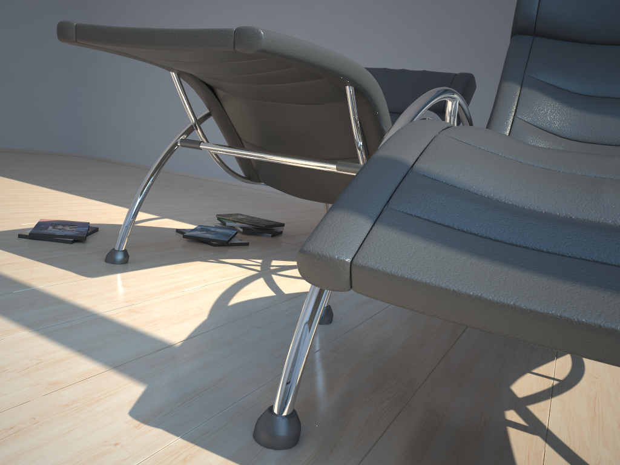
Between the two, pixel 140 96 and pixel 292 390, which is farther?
pixel 140 96

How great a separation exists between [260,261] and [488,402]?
1.18 meters

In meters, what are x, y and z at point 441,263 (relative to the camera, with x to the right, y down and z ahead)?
(0.14, 0.03, 0.59)

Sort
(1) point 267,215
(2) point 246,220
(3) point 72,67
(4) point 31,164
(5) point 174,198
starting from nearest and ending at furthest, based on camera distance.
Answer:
(2) point 246,220, (1) point 267,215, (5) point 174,198, (4) point 31,164, (3) point 72,67

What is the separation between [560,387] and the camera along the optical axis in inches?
48.7

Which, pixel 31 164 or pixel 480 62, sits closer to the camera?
pixel 480 62

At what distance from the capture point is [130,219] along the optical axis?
1.81 meters

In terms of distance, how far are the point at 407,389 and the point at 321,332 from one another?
0.33 meters

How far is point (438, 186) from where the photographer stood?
74 cm

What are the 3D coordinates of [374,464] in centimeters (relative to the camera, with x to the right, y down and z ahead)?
(10, 35, 82)

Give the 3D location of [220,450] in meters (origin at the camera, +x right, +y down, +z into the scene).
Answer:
(-0.13, 0.32, 0.80)

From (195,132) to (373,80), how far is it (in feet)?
14.2

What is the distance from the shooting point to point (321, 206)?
4541 millimetres

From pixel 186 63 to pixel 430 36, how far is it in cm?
359

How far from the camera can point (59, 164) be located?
508 centimetres

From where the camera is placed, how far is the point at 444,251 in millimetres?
608

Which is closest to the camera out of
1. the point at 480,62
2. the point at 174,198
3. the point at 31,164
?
the point at 174,198

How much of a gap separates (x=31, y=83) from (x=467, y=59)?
4.51 meters

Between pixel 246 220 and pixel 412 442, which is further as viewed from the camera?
pixel 246 220

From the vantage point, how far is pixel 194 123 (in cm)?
192

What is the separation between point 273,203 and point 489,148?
11.3ft

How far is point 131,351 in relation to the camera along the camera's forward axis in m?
1.10

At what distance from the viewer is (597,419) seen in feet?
3.57
